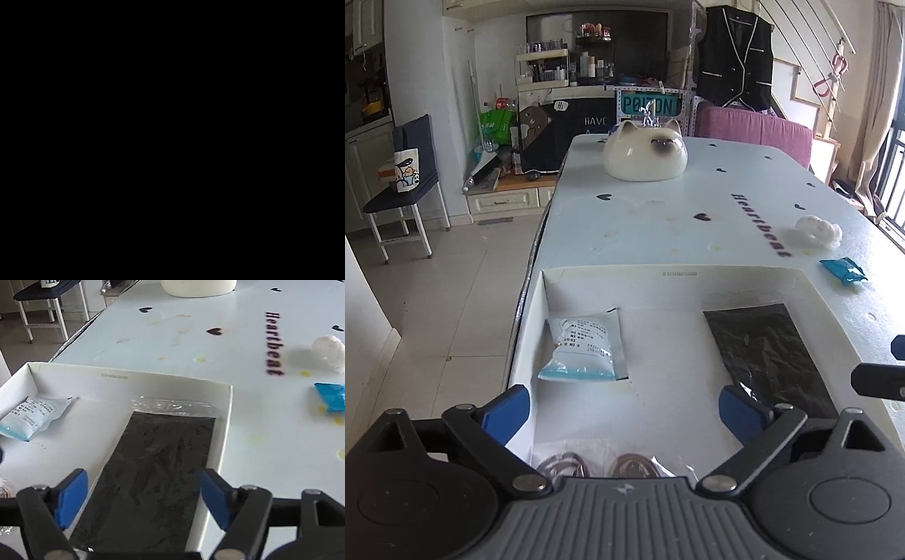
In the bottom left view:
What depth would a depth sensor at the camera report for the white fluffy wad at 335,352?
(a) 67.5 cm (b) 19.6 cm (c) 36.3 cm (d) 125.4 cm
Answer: (c) 36.3 cm
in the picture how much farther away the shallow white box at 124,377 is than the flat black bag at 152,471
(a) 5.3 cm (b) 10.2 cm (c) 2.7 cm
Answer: (a) 5.3 cm
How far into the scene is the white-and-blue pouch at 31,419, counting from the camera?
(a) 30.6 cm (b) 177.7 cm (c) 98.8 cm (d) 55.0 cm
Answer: (a) 30.6 cm
